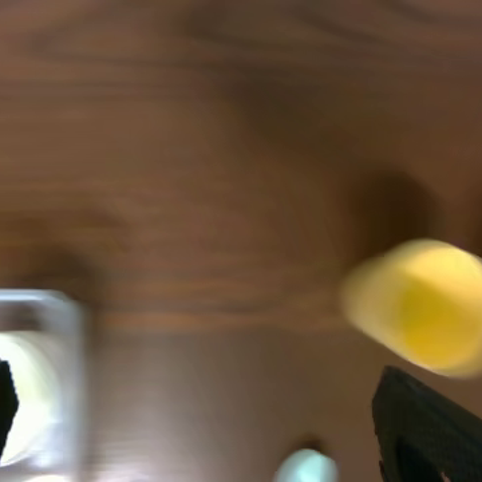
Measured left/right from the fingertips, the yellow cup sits 153 millimetres to the right.
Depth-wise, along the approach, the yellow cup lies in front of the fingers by 164 millimetres.
